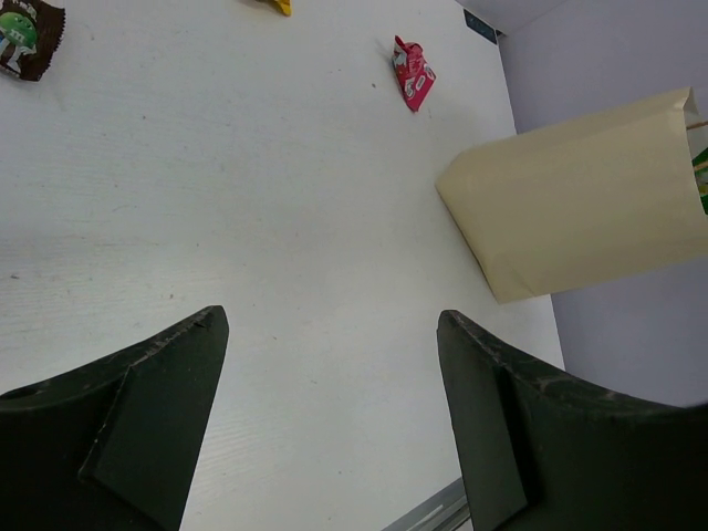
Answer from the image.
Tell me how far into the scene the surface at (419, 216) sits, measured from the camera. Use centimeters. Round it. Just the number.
54
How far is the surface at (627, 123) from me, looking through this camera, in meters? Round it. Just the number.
0.41
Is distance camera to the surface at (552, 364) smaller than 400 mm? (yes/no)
no
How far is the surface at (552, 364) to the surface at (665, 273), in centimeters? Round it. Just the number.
23
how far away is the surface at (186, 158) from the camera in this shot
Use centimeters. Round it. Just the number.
35
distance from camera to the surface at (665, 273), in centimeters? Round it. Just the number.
69
